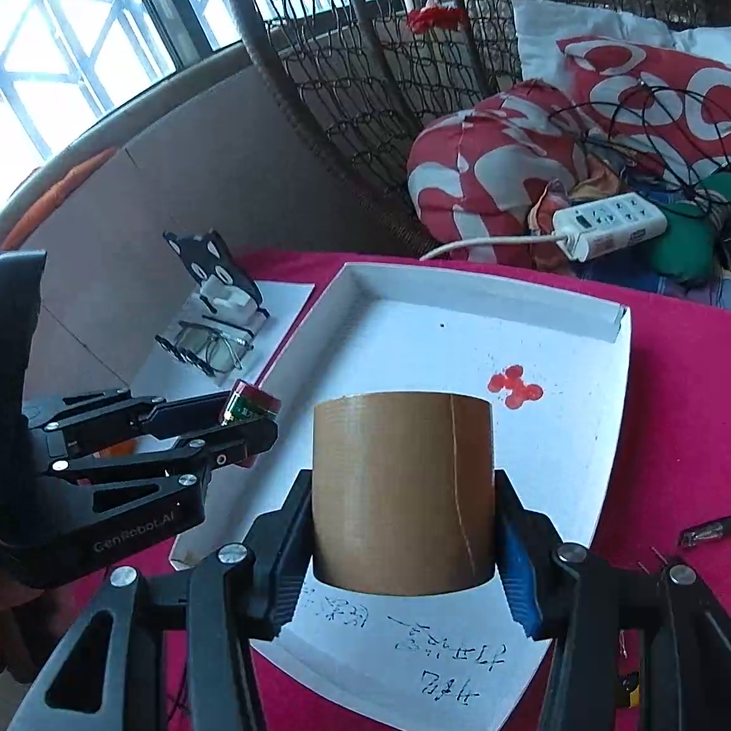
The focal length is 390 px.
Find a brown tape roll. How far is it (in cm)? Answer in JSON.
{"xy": [402, 492], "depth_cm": 7.8}
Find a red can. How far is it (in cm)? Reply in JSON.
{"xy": [252, 405], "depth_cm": 18.8}
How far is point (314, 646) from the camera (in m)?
0.212
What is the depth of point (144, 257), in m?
0.392
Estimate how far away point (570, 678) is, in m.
0.043
